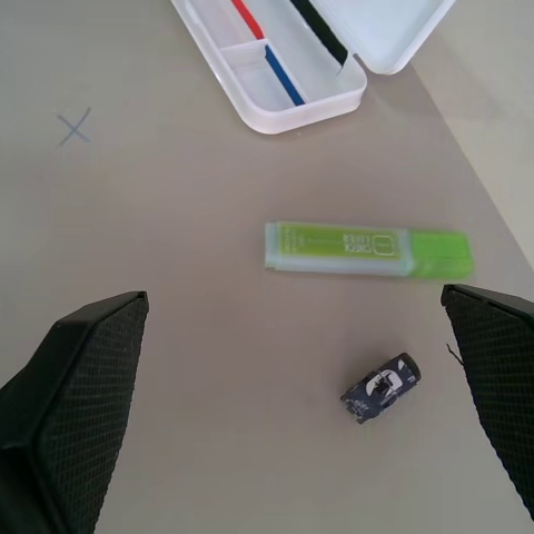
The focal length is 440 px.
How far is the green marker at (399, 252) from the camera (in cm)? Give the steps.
Physical size: about 12.5 cm
Edges: (266, 245), (471, 257)
Size in the image = sqrt((471 - 266)^2 + (257 - 245)^2) = 205 px
Distance from the camera = focal length * physical size / size in the image = 440 * 12.5 / 205 = 26.8 cm
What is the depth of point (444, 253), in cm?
26.0
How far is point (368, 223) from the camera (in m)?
0.272
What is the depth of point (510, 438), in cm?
7.6
